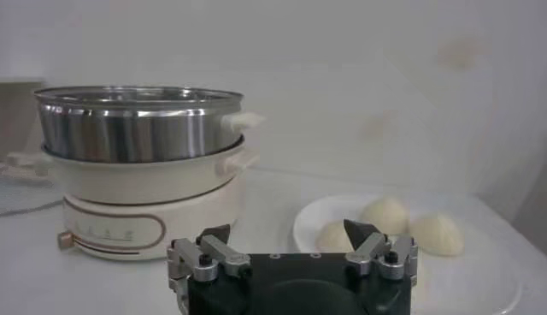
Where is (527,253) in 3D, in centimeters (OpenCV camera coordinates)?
(42.0, 15.1, 46.5)

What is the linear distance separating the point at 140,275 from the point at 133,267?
2.0 centimetres

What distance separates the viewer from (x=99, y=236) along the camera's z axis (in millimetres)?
369

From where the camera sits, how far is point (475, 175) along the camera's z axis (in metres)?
0.664

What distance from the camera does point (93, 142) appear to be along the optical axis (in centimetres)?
32.7

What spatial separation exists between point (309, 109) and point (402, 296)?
0.607 metres

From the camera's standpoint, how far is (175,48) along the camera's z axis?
29.54 inches

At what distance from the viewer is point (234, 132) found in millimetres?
395

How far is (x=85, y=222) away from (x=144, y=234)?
7.8 cm

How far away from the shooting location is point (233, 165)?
401 mm

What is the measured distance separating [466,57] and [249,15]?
504 mm

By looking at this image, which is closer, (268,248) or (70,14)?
(268,248)

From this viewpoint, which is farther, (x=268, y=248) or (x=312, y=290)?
(x=268, y=248)

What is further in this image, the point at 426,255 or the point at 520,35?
the point at 520,35

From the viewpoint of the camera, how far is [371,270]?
0.153 metres

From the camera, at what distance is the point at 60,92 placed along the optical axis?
0.428m

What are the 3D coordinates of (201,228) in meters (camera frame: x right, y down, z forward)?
(-0.109, 0.097, 0.414)
